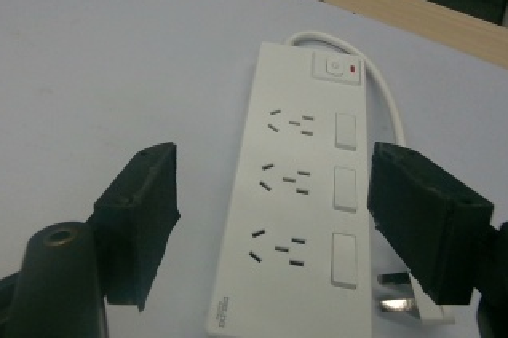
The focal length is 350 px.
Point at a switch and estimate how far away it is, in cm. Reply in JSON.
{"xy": [345, 255], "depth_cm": 19.4}
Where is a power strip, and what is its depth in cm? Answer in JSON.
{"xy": [293, 286], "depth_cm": 18.6}
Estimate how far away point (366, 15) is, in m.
0.376
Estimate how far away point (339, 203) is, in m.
0.209
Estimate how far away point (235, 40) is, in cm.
31.4
